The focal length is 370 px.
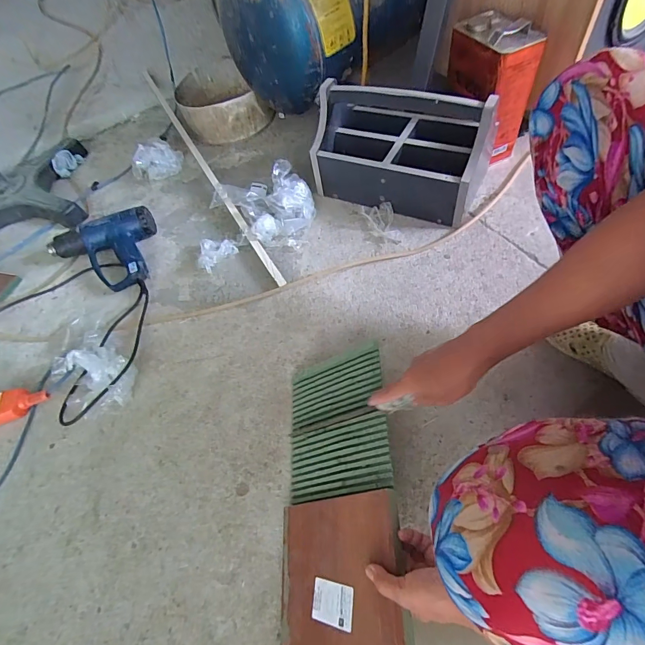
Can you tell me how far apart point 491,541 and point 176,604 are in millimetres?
486

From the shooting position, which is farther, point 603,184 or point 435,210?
point 435,210

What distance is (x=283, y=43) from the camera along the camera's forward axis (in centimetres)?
73.7

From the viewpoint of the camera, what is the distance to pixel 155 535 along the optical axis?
53.9 cm

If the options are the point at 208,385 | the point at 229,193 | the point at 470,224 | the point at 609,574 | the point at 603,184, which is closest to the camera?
the point at 609,574

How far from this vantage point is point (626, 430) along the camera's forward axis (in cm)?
25.2

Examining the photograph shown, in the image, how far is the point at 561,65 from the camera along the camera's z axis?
70.6cm

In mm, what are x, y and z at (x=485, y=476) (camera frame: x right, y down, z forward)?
(90, 85, 207)

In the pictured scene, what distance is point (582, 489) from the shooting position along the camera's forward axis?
7.43 inches

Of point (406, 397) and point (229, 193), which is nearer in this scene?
point (406, 397)

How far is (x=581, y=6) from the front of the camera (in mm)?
627

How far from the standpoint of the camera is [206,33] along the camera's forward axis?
1216mm

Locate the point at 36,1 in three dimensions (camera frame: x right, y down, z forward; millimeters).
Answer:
(-1011, -1136, 1322)

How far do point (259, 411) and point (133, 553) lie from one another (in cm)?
26.1

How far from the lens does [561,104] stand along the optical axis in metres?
0.374

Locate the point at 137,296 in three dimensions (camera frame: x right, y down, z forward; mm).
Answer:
(-391, -54, 788)

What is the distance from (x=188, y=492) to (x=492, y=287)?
2.045 ft

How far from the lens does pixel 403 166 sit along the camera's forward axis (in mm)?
740

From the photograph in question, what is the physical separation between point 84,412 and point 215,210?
0.526 metres

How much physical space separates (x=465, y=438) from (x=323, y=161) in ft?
2.022

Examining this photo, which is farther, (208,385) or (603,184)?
(208,385)

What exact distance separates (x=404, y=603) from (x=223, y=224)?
31.49 inches

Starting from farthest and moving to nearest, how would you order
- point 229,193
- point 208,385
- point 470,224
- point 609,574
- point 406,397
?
point 229,193
point 470,224
point 208,385
point 406,397
point 609,574
